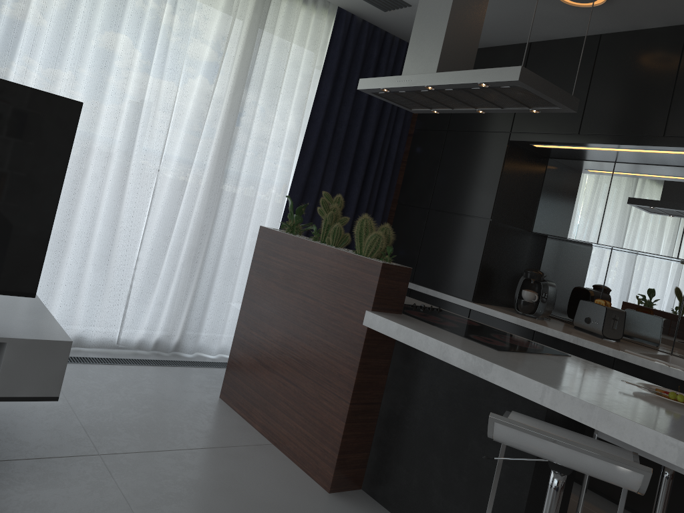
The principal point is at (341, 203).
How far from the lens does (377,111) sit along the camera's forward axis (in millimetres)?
4465

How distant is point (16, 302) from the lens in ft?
7.40

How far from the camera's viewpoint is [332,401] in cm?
250

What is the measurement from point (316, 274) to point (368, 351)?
481 millimetres

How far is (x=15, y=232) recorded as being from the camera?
1992mm

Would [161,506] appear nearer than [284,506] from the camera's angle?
Yes

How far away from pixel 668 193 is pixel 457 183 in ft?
4.33

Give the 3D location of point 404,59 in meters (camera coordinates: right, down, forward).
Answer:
(0.49, -1.13, 4.62)

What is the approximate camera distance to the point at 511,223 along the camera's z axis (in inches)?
160

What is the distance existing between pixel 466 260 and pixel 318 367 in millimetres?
1733

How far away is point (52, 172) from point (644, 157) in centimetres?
318

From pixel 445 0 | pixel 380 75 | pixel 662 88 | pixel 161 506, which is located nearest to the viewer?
pixel 161 506

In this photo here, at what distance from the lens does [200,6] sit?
12.0ft

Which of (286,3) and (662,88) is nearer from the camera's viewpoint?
(662,88)

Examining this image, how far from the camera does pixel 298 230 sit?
10.2 feet

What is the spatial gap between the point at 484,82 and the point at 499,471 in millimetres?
1503

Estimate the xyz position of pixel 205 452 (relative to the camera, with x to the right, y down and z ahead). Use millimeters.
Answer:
(-581, 1059, 2512)

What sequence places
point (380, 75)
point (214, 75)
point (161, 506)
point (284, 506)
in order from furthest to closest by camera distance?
point (380, 75)
point (214, 75)
point (284, 506)
point (161, 506)

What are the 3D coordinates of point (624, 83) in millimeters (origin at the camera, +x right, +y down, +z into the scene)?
(1621, -689, 3389)

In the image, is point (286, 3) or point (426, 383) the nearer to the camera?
point (426, 383)

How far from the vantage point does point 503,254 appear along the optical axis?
4.05 metres

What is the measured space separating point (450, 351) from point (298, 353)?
939 millimetres

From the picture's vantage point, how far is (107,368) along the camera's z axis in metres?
3.27
